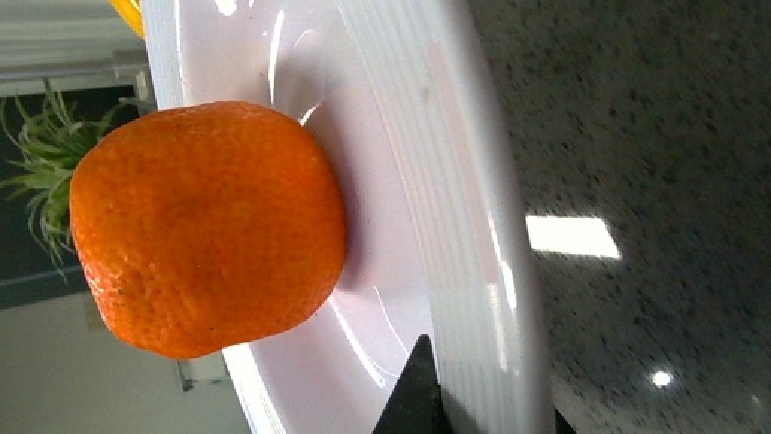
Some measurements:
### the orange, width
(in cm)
around 6.4cm

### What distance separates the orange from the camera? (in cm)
around 13.8cm

